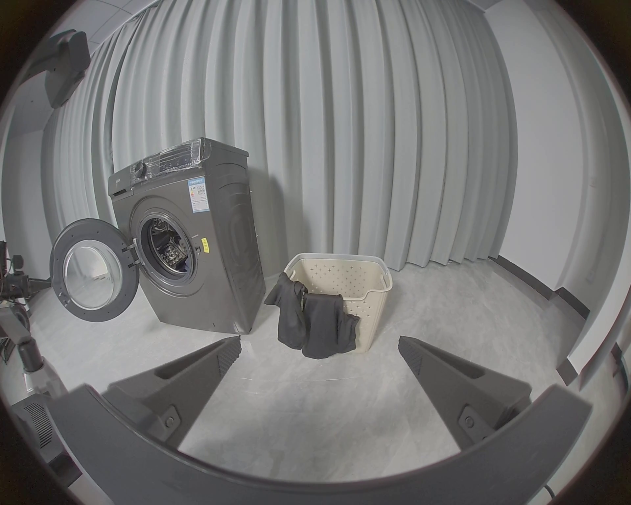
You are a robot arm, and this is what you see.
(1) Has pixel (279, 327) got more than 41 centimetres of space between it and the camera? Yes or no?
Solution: Yes.
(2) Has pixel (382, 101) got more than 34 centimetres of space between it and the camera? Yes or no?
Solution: Yes.
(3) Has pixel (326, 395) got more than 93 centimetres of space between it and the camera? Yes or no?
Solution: No.
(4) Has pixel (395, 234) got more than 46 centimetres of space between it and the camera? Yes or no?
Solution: Yes.
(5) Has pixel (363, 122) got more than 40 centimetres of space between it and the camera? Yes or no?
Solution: Yes.
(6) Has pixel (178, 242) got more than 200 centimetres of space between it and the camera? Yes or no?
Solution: No.
